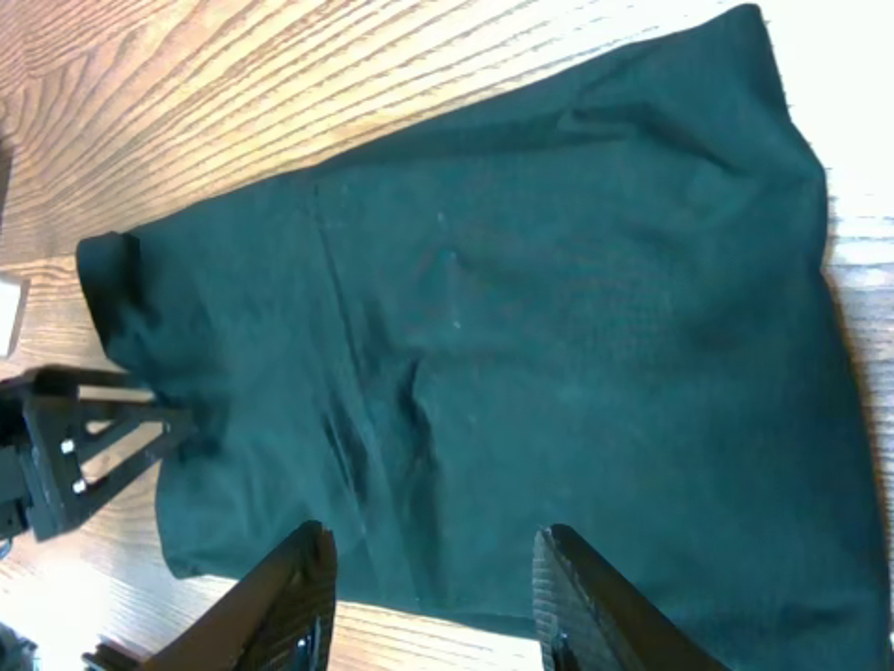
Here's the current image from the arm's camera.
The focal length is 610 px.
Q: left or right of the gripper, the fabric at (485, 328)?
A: right
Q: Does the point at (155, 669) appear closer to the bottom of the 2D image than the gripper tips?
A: yes
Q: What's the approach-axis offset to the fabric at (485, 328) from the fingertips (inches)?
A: 6.3 in
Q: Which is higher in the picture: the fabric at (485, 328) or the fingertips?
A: the fabric at (485, 328)
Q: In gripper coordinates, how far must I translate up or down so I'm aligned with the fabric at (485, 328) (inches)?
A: down 1.3 in
